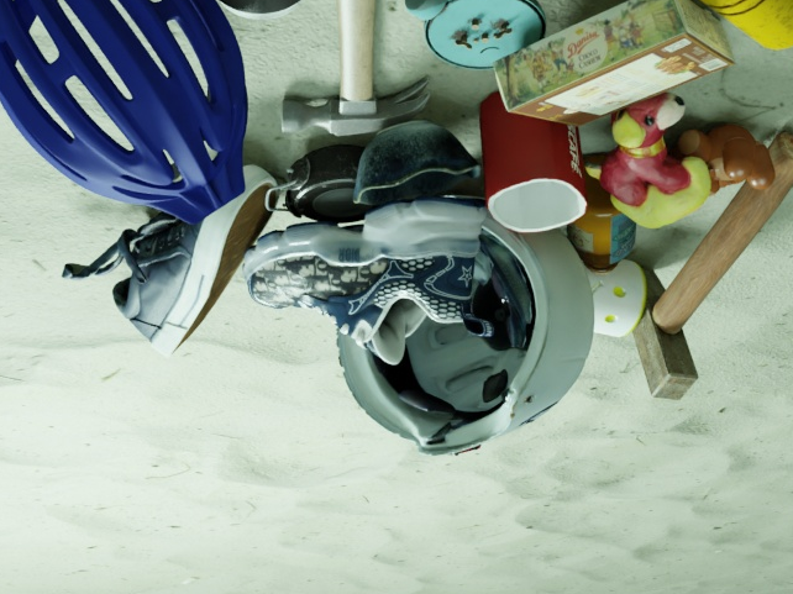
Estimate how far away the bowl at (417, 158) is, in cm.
94.4
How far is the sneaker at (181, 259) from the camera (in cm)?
105.1
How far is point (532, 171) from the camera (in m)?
0.928
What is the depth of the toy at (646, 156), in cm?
97.7
